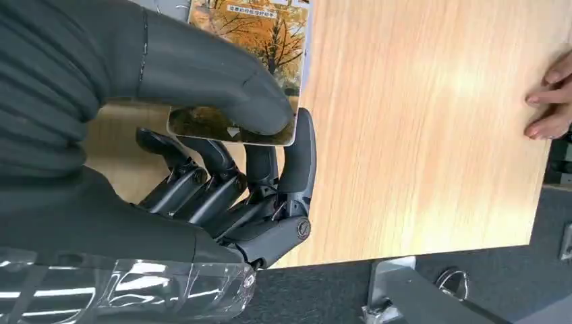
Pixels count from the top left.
- Distance from camera: which is greater, the point at (411, 193) or the point at (354, 288)?
- The point at (354, 288) is further away.
- Is the point at (454, 44) further away from the camera than the point at (316, 248)?
- Yes.
- Who's closer to the camera, the point at (539, 286) or the point at (382, 279)?
- The point at (382, 279) is nearer.
- how far is the point at (539, 286) from the point at (408, 276) in real life
- 1.9 m or so.
- How far does the camera sit from the point at (408, 276)?
- Looks like 1.3 m.
- Could you tell me how far apart the point at (316, 248) and the point at (454, 44) really are?
- I'd say 0.2 m.
- how far is it the point at (411, 193) to the point at (382, 279)
- Around 1.2 m, point to point.
